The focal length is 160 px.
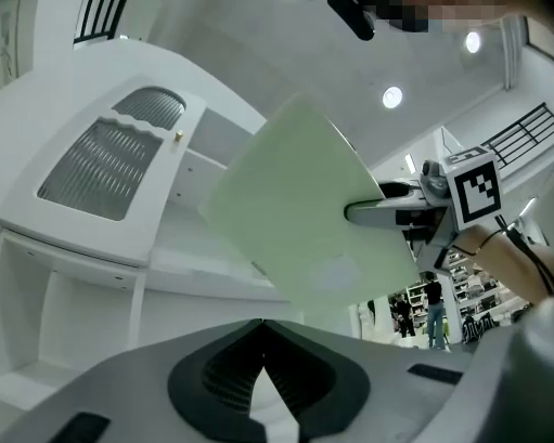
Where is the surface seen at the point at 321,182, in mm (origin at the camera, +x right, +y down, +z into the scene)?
(55, -49, 201)

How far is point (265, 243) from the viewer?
0.851 ft

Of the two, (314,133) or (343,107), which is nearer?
(314,133)

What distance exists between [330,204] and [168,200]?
0.56 m

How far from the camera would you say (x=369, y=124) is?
475.2 centimetres

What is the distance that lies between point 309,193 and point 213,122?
2.082 ft

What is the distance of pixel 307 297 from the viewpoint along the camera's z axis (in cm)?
29.1

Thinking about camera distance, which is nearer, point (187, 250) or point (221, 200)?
point (221, 200)

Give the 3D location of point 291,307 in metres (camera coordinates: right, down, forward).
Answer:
(0.071, 0.402, 0.708)

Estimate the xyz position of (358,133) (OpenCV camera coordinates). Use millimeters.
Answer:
(2762, -3010, 5066)

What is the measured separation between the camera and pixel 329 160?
0.19 m

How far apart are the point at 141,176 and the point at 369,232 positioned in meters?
0.41

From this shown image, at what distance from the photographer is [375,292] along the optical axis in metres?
0.25

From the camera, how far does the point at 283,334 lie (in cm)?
7.9

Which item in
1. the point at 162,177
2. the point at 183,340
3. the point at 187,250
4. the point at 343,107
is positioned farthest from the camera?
the point at 343,107

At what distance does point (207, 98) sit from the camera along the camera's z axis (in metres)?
1.18

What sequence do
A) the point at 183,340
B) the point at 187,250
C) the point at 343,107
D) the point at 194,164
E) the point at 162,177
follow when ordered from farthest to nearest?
1. the point at 343,107
2. the point at 187,250
3. the point at 194,164
4. the point at 162,177
5. the point at 183,340

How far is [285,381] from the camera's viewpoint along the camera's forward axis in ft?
0.24

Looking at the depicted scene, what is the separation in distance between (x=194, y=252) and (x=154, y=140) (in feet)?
1.19

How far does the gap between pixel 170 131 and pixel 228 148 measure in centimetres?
38.3

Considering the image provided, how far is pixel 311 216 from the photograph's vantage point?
22.1 centimetres

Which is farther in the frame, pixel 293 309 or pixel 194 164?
pixel 293 309

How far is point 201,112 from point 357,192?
589 mm
